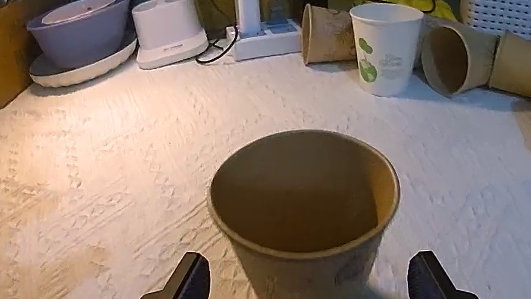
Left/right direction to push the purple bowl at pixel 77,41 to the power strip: right.
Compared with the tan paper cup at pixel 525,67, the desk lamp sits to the left in the photo.
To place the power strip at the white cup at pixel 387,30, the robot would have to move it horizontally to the right in the image.
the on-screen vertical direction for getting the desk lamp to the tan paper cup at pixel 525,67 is down
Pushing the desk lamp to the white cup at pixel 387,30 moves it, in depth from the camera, closer
